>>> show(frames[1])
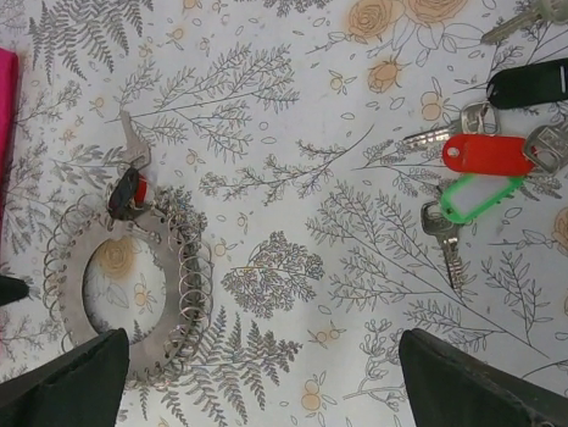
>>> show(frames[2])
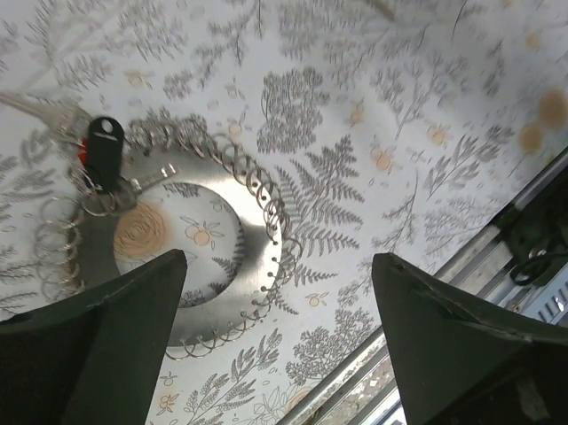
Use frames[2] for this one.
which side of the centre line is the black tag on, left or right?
left
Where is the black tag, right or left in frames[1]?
right
